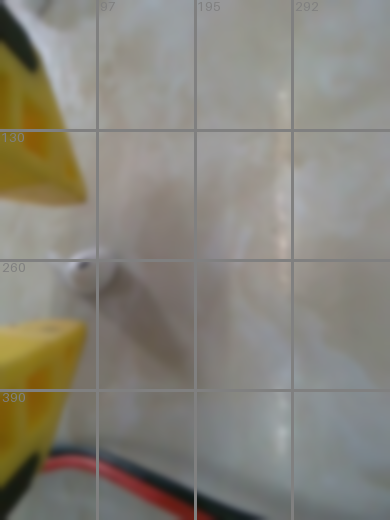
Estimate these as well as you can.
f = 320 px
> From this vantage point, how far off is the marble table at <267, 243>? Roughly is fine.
0.10 m
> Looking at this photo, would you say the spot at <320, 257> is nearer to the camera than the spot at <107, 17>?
yep
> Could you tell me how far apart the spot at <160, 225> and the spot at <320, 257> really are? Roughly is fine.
0.05 m
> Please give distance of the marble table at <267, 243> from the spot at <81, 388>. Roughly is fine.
0.08 m
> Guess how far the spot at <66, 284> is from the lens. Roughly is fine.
0.13 m
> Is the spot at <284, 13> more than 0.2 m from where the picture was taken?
nope
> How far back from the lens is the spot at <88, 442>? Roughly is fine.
0.11 m
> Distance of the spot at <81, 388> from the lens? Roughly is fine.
0.11 m
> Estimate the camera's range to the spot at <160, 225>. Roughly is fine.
0.11 m
